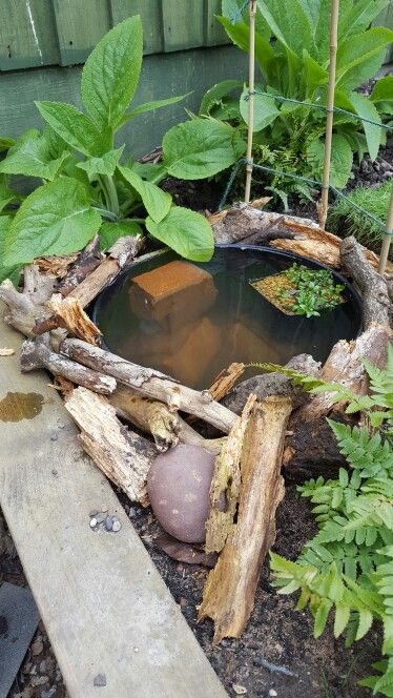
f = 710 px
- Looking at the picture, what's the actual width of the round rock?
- roughly 0.10 m
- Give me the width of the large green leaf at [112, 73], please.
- roughly 0.14 m
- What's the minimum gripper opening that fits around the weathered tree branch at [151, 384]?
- roughly 0.05 m
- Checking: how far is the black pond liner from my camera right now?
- roughly 1.65 m
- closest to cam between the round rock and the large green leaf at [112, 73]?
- the round rock
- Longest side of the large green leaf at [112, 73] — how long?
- roughly 0.28 m
